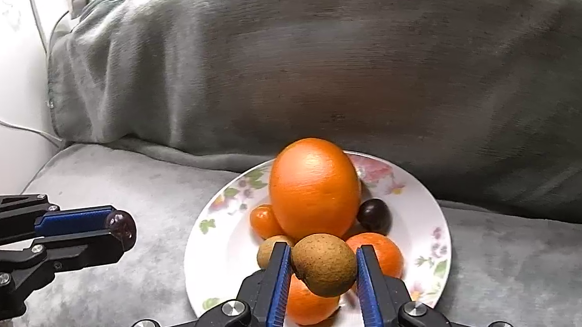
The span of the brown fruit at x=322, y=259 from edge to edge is 3 centimetres.
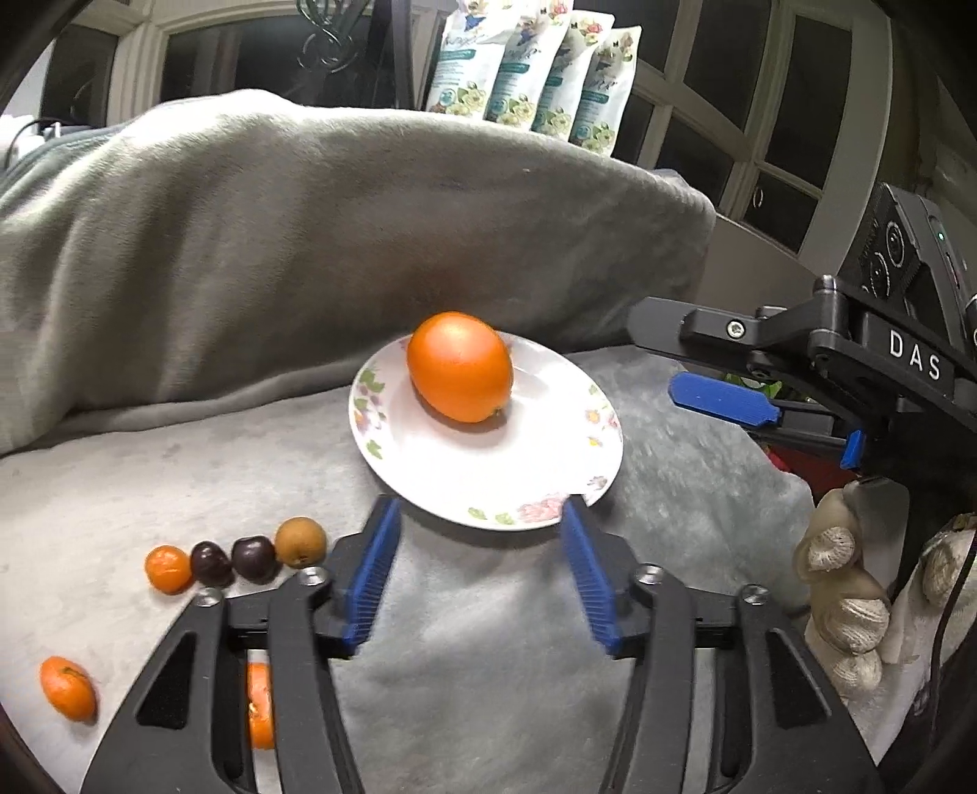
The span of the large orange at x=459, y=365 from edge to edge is 6 centimetres.
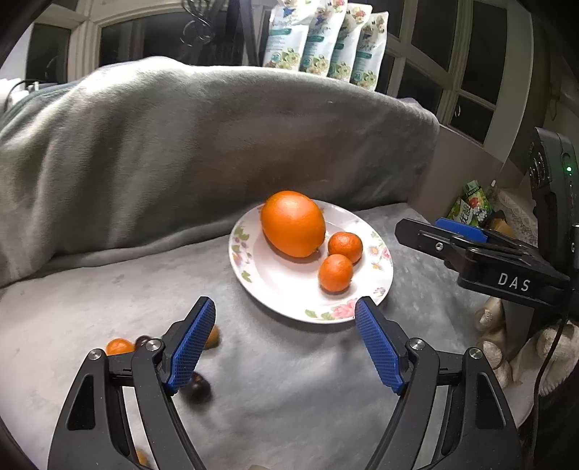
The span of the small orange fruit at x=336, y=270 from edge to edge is 3 centimetres.
